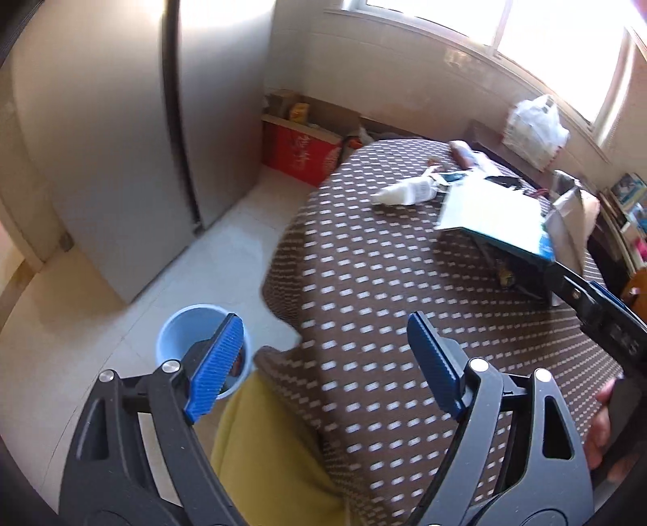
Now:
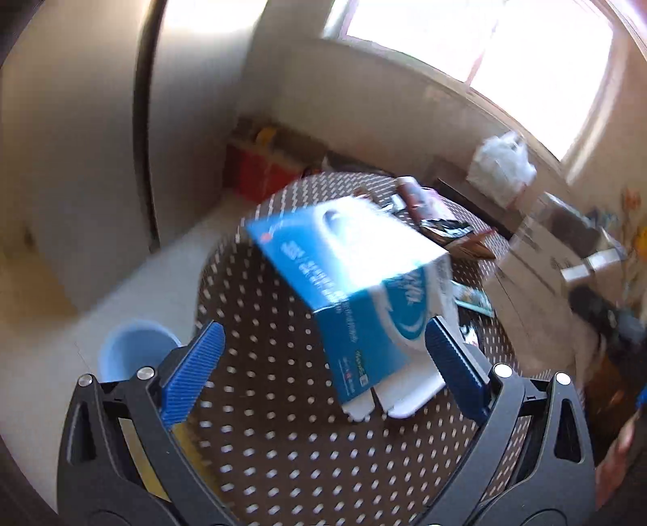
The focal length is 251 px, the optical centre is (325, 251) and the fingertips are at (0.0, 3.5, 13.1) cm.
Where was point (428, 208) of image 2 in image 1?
[482, 170]
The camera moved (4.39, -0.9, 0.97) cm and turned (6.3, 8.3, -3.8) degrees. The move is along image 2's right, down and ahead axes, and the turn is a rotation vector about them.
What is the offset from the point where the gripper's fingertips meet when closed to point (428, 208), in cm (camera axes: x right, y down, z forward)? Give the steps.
Same point in image 1: (482, 170)
Lens distortion: too large to triangulate
Depth by eye ≈ 33.5 cm
Right of the camera ≈ 14.7 cm
Down from the camera ≈ -6.1 cm
Offset = (right, down, depth) - fingertips = (14.7, -6.1, 33.5) - (0.0, 3.5, 13.1) = (14.7, -9.6, 20.4) cm
If I closed now, would that point be between the fingertips? no
